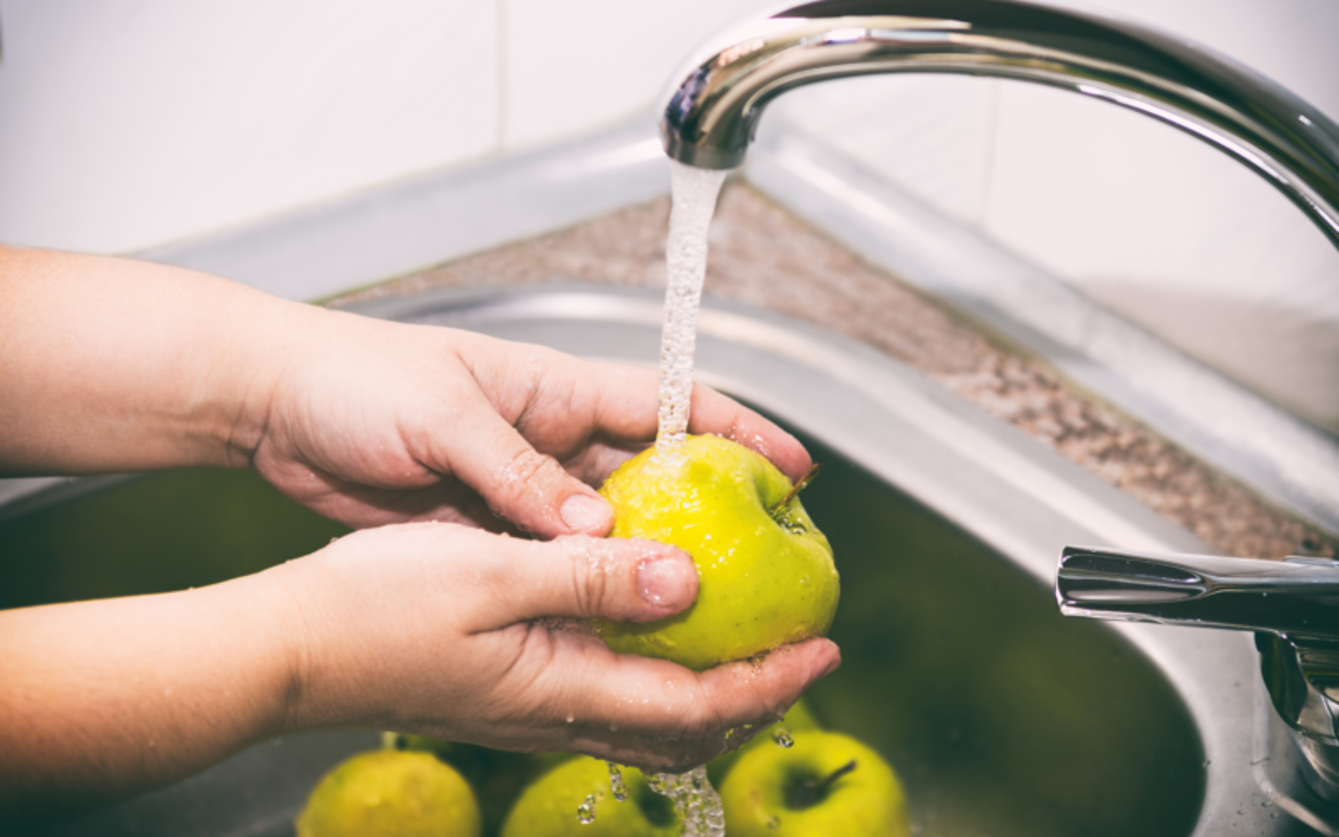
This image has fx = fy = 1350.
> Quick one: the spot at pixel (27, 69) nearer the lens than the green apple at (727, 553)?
no
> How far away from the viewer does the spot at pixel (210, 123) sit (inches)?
Estimated at 21.9 in.
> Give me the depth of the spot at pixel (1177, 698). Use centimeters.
It's roughly 41.2 cm from the lens.
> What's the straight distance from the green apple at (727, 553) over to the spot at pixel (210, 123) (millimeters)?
Approximately 319 mm.
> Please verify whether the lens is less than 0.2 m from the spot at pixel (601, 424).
no
